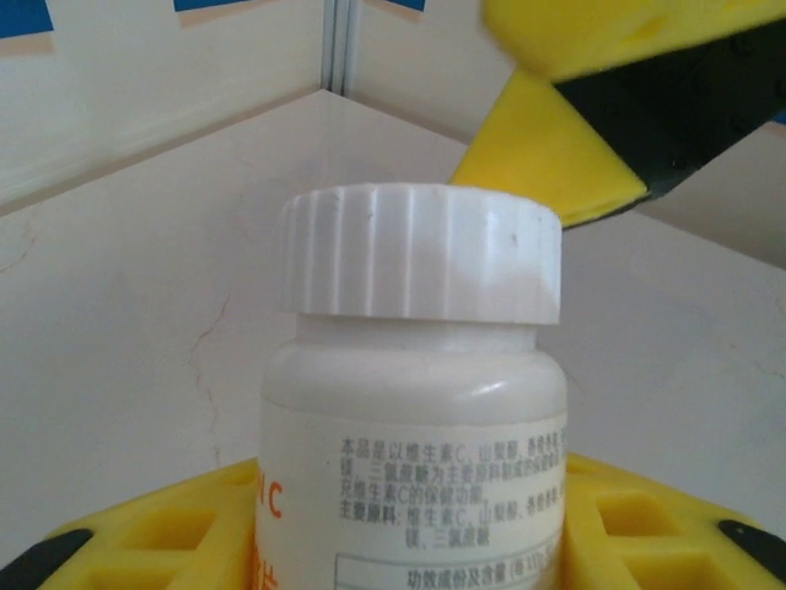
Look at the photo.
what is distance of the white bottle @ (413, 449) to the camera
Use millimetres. Its depth is about 51 millimetres.
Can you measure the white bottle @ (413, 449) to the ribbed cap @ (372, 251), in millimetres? Around 22 millimetres, point to point.
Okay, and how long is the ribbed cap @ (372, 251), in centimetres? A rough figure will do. Around 4 centimetres long.
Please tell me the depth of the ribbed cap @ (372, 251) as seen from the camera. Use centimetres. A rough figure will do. It's about 5 centimetres away.
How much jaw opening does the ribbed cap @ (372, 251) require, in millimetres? Around 15 millimetres, I'd say.
